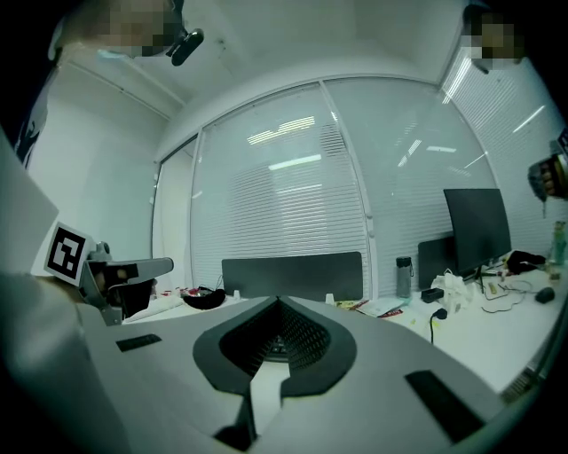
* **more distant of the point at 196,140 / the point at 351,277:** the point at 196,140
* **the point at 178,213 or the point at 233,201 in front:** the point at 233,201
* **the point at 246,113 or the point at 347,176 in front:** the point at 347,176
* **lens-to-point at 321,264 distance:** 617 millimeters
